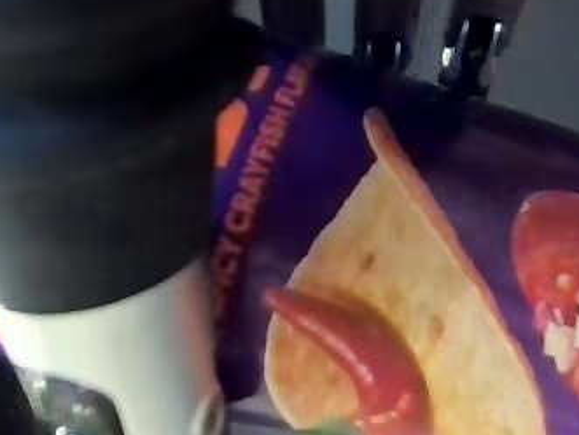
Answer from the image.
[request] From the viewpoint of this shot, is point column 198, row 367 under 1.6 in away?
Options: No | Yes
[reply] No
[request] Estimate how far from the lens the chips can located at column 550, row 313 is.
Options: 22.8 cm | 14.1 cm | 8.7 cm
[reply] 8.7 cm
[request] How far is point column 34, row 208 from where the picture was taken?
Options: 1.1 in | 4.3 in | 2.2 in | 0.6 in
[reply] 2.2 in
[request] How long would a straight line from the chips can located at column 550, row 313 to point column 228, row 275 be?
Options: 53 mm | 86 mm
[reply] 53 mm
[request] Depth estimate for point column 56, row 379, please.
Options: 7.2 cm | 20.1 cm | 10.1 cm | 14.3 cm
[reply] 7.2 cm
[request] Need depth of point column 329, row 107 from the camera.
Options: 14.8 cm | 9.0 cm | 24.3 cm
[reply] 9.0 cm
